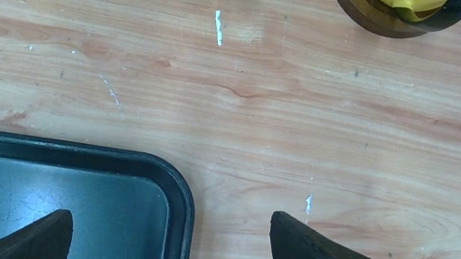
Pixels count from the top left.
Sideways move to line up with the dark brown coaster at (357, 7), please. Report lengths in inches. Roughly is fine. Right 5in
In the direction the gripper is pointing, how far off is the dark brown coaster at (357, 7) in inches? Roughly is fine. 7in
